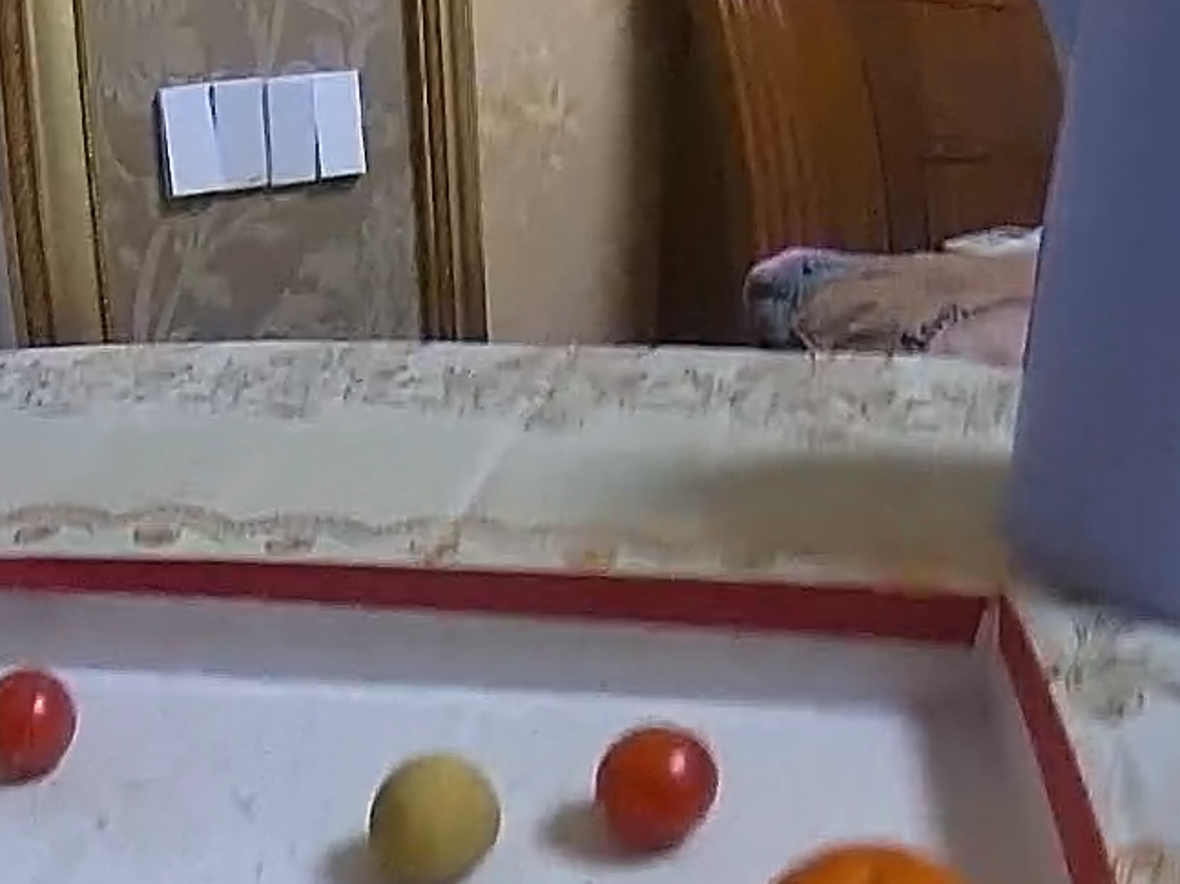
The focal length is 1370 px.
I'm about to grab the red tomato located at (661, 777). How wide is it? I need it in centimeters. Round it. Answer in JSON. Answer: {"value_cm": 3}
